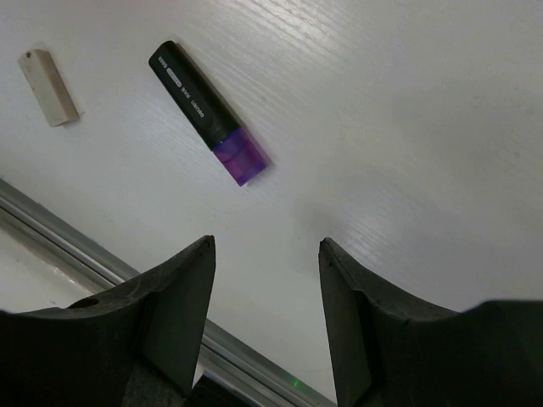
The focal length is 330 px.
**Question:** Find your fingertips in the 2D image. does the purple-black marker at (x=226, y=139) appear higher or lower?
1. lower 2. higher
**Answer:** 2. higher

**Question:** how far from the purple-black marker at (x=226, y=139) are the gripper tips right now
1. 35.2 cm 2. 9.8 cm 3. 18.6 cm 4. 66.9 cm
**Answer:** 2. 9.8 cm

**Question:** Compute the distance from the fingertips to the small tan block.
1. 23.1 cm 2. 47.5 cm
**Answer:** 1. 23.1 cm

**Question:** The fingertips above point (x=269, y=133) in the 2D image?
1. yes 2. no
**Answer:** 2. no

